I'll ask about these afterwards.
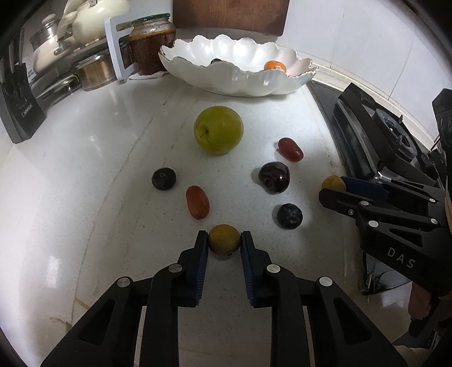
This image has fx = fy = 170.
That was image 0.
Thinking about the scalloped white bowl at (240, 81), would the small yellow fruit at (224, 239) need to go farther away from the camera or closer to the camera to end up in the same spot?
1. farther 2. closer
1
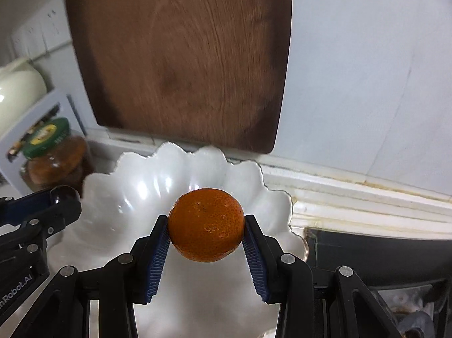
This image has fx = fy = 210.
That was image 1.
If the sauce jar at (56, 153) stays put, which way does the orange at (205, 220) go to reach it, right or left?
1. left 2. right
1
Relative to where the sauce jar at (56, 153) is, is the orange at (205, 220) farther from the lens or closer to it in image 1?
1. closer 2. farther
1
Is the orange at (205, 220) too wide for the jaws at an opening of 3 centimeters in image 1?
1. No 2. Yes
2
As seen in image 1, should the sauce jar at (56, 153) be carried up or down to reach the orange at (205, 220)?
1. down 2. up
1
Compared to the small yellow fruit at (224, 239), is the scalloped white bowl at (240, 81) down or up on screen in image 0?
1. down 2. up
2
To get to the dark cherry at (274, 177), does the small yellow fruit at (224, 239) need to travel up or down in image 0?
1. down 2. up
2
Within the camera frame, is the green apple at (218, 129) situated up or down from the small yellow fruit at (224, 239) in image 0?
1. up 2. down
1
